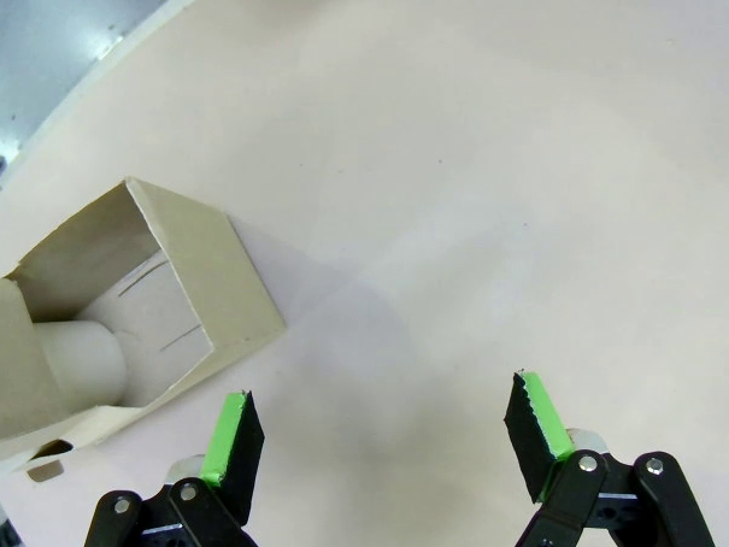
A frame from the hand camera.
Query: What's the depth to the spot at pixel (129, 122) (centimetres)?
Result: roughly 27 cm
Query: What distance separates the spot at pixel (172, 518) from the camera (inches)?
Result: roughly 3 in
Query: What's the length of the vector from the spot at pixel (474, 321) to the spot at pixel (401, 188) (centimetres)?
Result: roughly 8 cm
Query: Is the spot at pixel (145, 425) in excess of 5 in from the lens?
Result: yes
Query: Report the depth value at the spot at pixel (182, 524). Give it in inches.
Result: roughly 3 in
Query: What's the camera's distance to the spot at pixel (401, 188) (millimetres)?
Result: roughly 241 mm
